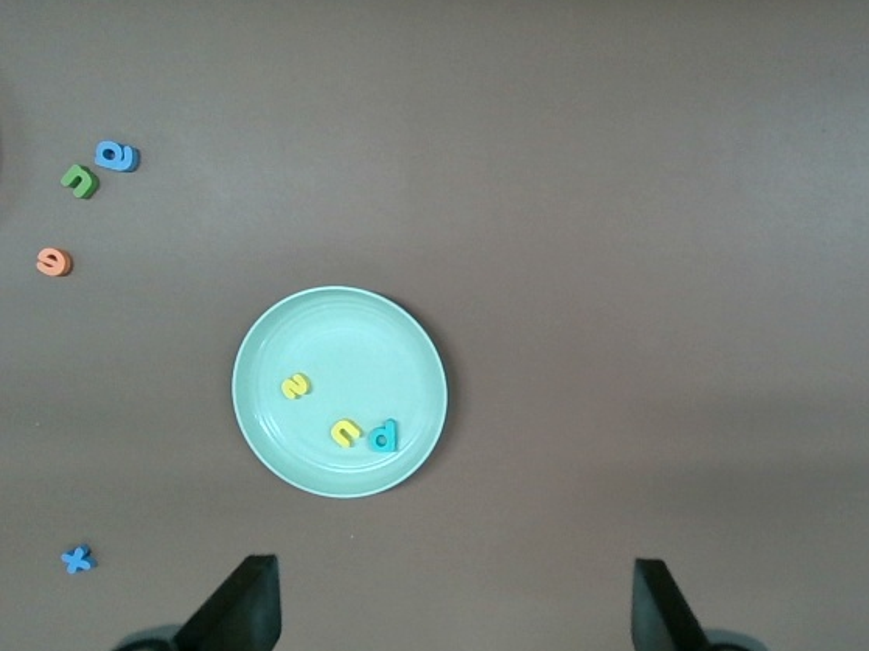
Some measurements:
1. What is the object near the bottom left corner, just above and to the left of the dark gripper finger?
It is a small blue piece shaped like an x.
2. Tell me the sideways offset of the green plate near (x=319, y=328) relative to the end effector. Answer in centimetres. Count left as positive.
+15.6
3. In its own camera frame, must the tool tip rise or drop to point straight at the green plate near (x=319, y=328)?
up
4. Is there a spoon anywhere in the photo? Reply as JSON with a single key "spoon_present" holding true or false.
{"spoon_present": false}
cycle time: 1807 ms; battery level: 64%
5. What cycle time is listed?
The listed cycle time is 1807 ms.
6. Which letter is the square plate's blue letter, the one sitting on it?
The plate is round, not square, and the blue letter on it looks like a d.
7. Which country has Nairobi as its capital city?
Nairobi is the capital of Kenya.
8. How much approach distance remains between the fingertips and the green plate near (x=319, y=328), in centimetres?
40.8
